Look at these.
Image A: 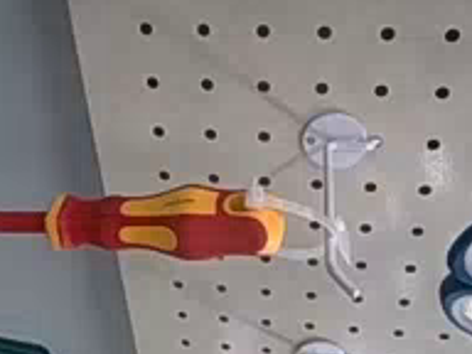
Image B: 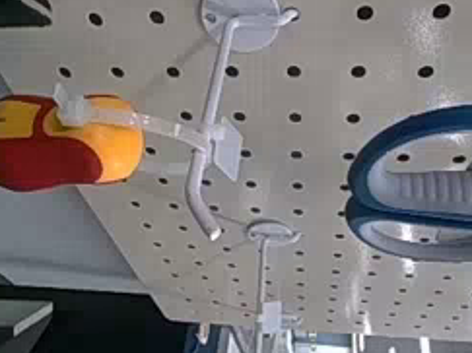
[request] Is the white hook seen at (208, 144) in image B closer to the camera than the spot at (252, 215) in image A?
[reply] yes
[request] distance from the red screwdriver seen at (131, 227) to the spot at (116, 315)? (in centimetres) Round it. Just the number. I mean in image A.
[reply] 25
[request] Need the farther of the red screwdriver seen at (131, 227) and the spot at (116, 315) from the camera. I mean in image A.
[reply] spot at (116, 315)
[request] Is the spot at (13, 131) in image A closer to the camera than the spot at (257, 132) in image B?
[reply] no
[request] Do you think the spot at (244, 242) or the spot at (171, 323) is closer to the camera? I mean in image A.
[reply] spot at (244, 242)
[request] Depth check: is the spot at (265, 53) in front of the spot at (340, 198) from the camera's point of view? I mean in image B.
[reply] yes
